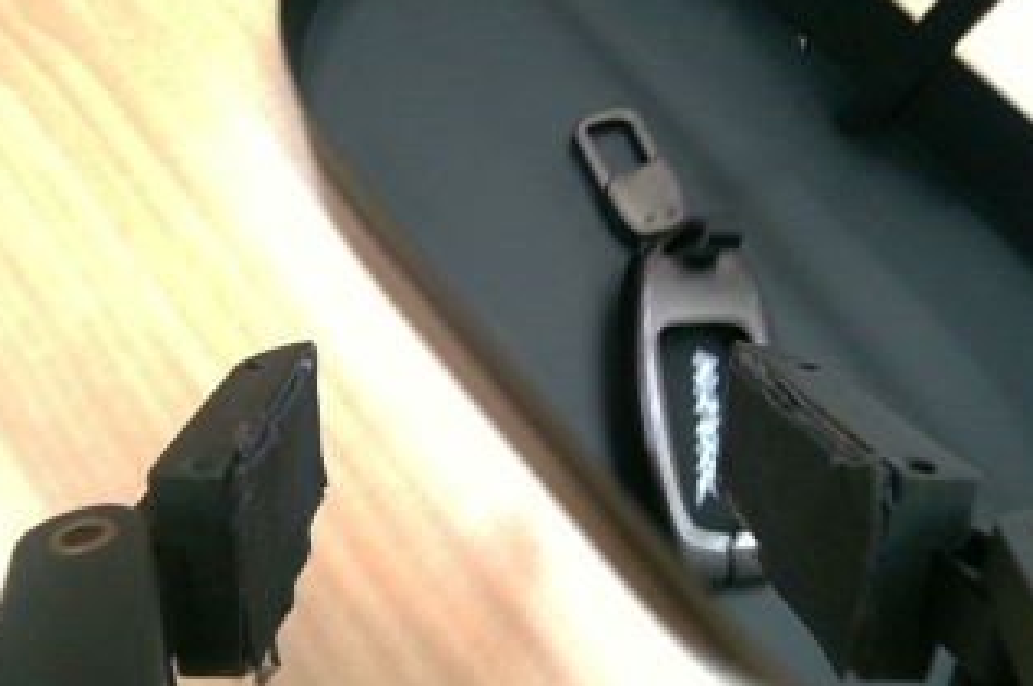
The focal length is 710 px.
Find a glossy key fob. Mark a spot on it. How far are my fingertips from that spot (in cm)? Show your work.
Where the fingertips would meet: pixel (516, 393), depth ≈ 11.2 cm
Glossy key fob: pixel (694, 302), depth ≈ 18.3 cm
Ahead = object depth − fingertip depth = 18.3 − 11.2 = 7.1 cm
Right of the fingertips ≈ 5.2 cm
Down from the fingertips ≈ -1.9 cm
Distance = √(ahead² + right² + down²) = √(7.1² + 5.2² + (-1.9)²) = 9.0 cm
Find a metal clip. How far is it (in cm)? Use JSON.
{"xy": [642, 187], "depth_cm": 20.9}
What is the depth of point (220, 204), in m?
0.21
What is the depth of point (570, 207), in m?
0.21
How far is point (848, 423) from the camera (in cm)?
7.7
